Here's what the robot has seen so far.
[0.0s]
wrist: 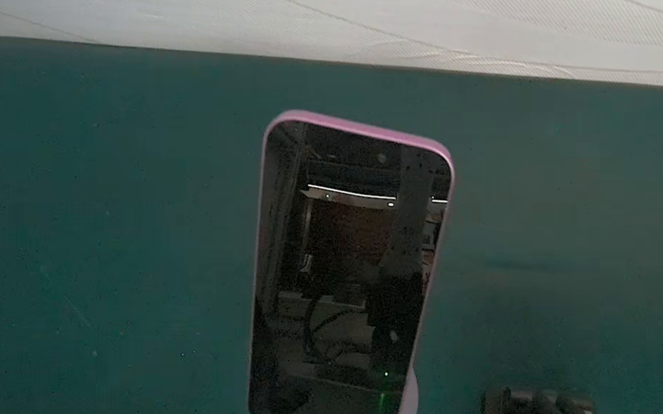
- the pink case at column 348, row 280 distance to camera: 19.9 cm
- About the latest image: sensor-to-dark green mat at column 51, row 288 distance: 35.2 cm
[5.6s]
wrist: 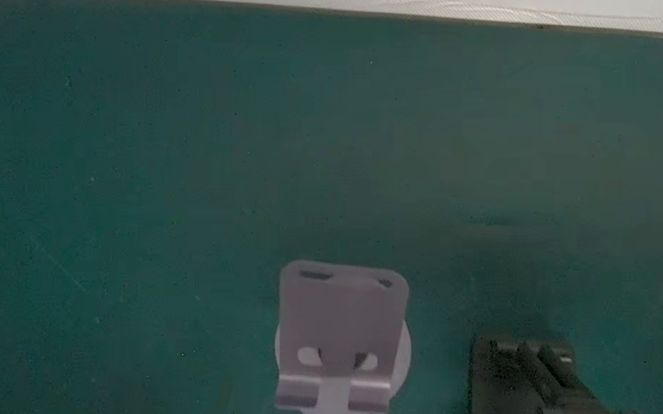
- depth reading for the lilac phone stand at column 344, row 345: 24.5 cm
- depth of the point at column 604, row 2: 36.1 cm
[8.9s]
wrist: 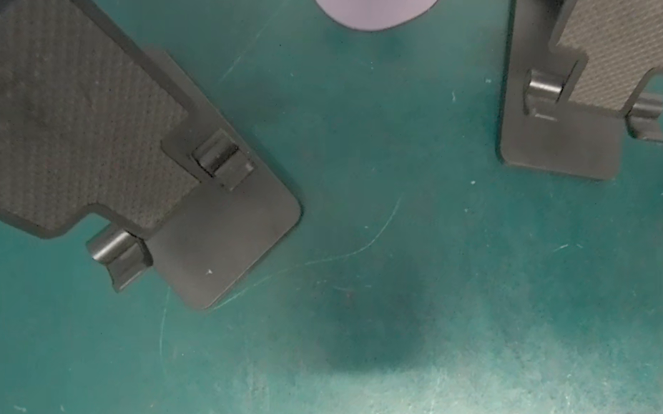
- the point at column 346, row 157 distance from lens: 26.3 cm
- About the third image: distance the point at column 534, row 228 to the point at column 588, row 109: 7.0 cm
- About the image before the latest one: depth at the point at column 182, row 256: 34.8 cm
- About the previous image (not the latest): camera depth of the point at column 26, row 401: 33.0 cm
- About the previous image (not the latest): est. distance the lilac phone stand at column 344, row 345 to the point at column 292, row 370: 3.5 cm
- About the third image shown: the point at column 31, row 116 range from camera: 16.9 cm
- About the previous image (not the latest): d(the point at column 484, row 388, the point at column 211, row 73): 28.9 cm
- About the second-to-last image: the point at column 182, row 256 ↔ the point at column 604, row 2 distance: 37.5 cm
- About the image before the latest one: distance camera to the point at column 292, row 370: 26.3 cm
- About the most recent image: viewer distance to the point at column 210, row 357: 26.2 cm
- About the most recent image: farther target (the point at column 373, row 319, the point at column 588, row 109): the point at column 373, row 319
